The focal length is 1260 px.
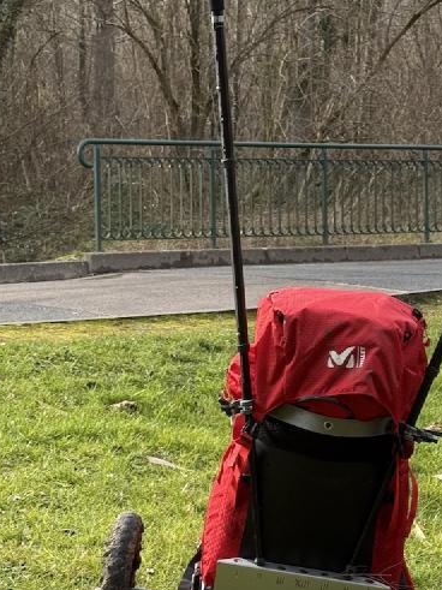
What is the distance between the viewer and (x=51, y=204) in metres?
23.7

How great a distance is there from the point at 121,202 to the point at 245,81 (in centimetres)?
890

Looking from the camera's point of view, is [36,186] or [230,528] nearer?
[230,528]

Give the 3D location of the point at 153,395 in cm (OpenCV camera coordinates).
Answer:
(-39, 58, 731)

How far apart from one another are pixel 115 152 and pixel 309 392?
1211 centimetres

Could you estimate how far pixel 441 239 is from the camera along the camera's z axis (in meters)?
17.7

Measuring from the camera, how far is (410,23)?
24.8 meters

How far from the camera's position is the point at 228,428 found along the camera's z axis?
6.99 metres

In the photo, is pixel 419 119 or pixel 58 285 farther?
pixel 419 119

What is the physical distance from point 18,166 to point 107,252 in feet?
35.7

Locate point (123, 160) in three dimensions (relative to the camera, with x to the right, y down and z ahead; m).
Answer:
(-1.18, -1.63, 15.15)

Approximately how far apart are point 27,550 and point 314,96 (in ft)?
64.4

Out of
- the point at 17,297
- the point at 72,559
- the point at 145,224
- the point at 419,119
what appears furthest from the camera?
the point at 419,119

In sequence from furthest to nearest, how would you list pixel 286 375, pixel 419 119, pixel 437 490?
1. pixel 419 119
2. pixel 437 490
3. pixel 286 375

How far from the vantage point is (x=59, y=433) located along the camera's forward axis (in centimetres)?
654

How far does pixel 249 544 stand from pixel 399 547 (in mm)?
428

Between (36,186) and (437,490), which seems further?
(36,186)

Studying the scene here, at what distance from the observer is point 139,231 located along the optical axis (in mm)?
15197

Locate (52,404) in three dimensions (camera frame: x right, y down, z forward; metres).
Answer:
(-0.94, 0.61, 7.04)

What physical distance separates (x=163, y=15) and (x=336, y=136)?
3996mm

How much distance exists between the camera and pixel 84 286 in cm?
1263

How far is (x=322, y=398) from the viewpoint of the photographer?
341 centimetres

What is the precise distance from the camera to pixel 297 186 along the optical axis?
1656 centimetres
